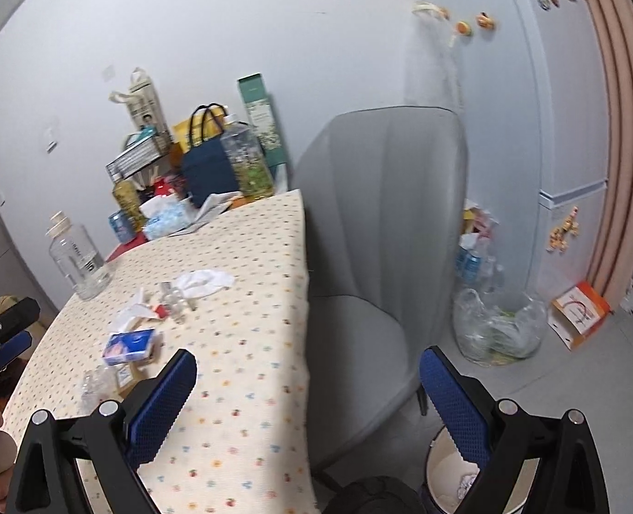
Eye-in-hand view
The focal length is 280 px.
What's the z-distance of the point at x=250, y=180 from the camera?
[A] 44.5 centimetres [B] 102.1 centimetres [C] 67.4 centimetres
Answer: [C]
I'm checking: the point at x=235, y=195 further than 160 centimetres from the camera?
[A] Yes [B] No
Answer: [B]
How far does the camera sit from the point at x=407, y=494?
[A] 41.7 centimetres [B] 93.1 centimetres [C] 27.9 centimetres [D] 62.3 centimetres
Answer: [C]
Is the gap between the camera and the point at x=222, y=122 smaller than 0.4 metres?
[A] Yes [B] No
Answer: [B]
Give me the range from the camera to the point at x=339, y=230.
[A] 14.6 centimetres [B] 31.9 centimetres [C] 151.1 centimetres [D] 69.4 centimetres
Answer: [D]
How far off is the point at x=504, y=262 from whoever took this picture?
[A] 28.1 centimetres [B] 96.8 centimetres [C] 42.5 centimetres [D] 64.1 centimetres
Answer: [B]
